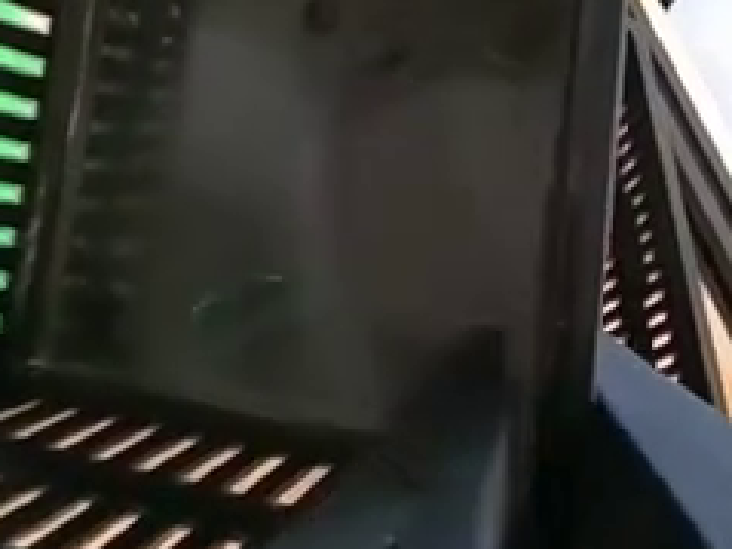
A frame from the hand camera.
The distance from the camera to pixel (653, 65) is 39.0 cm.
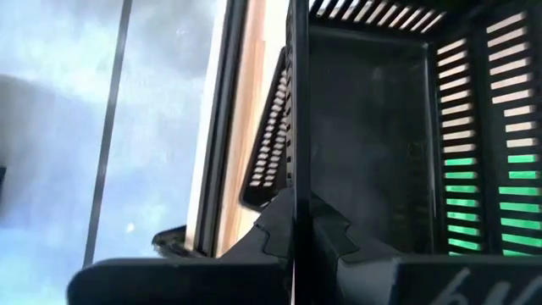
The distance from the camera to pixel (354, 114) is 20.0 cm.
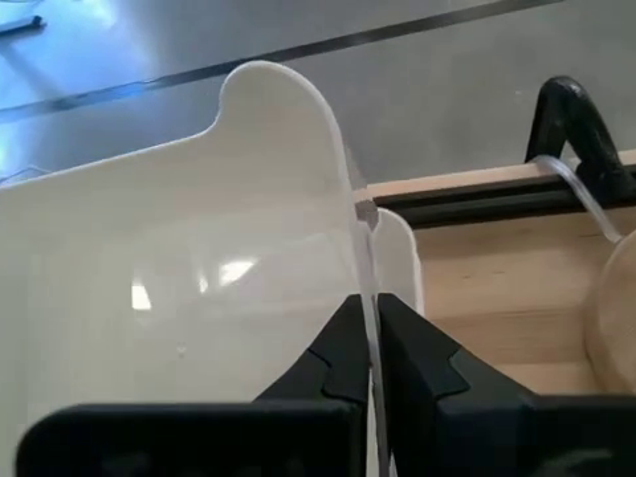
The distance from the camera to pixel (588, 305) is 24.4 cm.
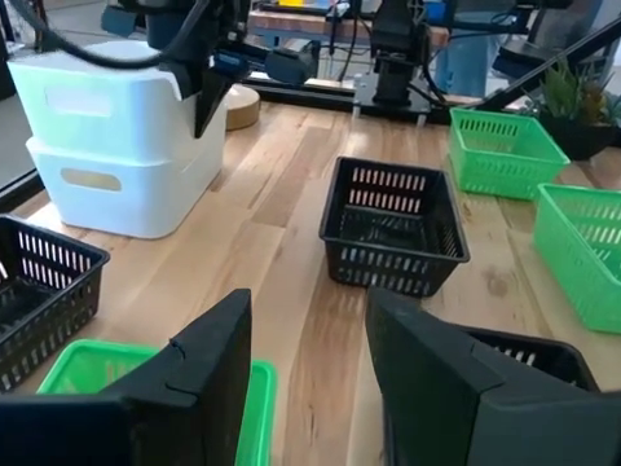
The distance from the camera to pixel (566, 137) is 61.9 cm.
